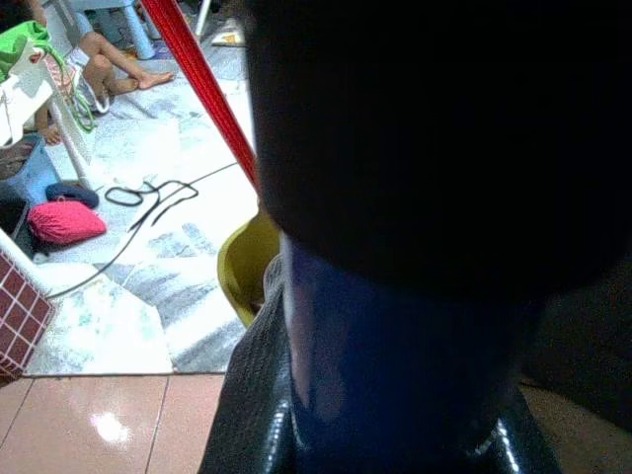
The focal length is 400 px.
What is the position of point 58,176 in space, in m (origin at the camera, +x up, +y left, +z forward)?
(0.182, 0.814, 1.263)

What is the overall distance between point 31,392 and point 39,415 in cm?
5.9

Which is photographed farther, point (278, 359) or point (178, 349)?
point (178, 349)

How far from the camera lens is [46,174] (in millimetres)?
1203

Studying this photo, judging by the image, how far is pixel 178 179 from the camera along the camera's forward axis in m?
1.31

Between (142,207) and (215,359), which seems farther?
(142,207)

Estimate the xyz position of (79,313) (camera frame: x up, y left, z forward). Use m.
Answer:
(-0.196, 0.574, 0.969)

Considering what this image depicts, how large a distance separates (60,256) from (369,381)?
4.151ft

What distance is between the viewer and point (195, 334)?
91.3cm

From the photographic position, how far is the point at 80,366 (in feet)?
2.87

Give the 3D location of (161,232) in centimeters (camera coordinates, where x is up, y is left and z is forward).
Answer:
(0.2, 44.0, 114.4)

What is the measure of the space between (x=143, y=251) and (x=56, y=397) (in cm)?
40.1

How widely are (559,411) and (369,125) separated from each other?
3.097 feet

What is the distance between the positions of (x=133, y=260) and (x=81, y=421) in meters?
0.41

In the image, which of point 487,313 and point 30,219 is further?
point 30,219

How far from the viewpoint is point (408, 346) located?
0.05 metres

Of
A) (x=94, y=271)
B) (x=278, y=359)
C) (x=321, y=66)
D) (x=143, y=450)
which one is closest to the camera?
(x=321, y=66)

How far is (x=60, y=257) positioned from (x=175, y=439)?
635mm

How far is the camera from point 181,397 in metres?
0.83

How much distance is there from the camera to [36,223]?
3.507 ft

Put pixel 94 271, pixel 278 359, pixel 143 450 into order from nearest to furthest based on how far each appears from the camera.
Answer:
pixel 278 359, pixel 143 450, pixel 94 271

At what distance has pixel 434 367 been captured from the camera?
2.11 inches

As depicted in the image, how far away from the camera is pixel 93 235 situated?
3.750 feet
